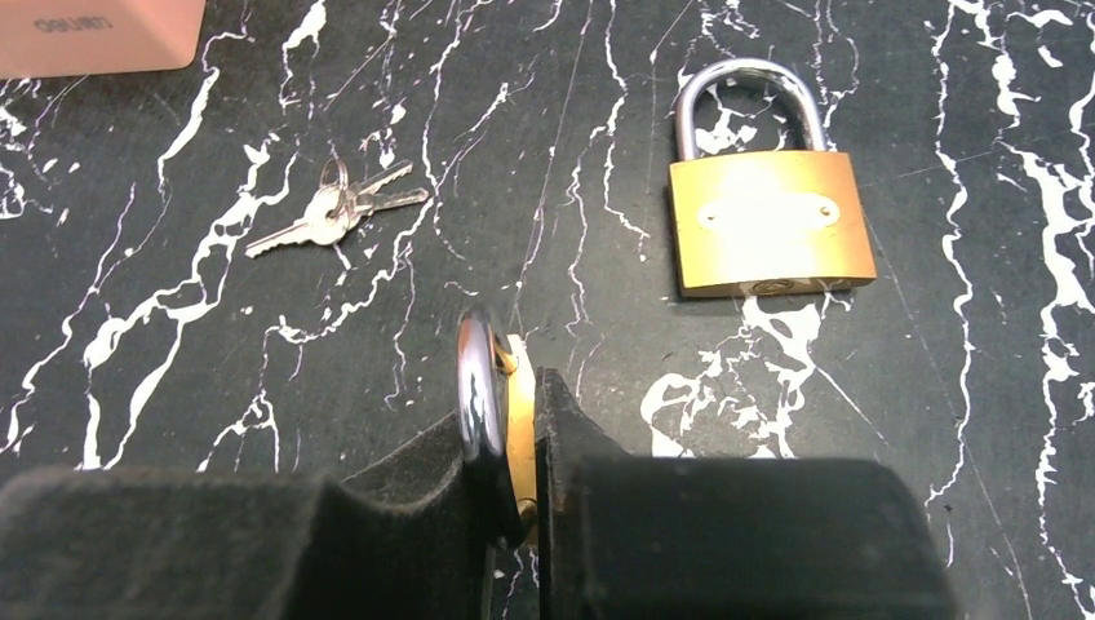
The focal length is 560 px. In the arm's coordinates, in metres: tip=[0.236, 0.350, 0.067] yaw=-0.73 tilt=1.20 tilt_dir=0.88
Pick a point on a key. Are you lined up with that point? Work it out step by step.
Key: pixel (320, 226)
Where the gripper would land if it went straight down: (539, 412)
Gap right in the image ≈ -0.086 m
Gap up in the image ≈ 0.073 m
Image right, in the arm's axes = (cos(yaw), sin(yaw)) = (cos(-0.73), sin(-0.73)) = (0.745, -0.667)
Image up, in the arm's axes = (-sin(yaw), cos(yaw)) = (0.667, 0.745)
Move = gap right × image right + gap up × image up = -0.086 × (0.745, -0.667) + 0.073 × (0.667, 0.745) = (-0.015, 0.112) m
Target = tip + move = (0.236, 0.350) + (-0.015, 0.112) = (0.221, 0.462) m
Distance to move = √((-0.015)² + 0.112²) = 0.113 m
Lined up (within 0.02 m)? 0.113 ≥ 0.02, so no
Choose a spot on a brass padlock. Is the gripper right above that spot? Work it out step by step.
Brass padlock: pixel (770, 225)
Where the gripper would land if it went straight down: (539, 412)
Gap right in the image ≈ 0.083 m
Gap up in the image ≈ 0.061 m
Image right, in the arm's axes = (cos(yaw), sin(yaw)) = (cos(-0.73), sin(-0.73)) = (0.745, -0.667)
Image up, in the arm's axes = (-sin(yaw), cos(yaw)) = (0.667, 0.745)
Move = gap right × image right + gap up × image up = 0.083 × (0.745, -0.667) + 0.061 × (0.667, 0.745) = (0.103, -0.010) m
Target = tip + move = (0.236, 0.350) + (0.103, -0.010) = (0.339, 0.340) m
Distance to move = √(0.103² + (-0.010)²) = 0.103 m
Lined up (within 0.02 m)? 0.103 ≥ 0.02, so no
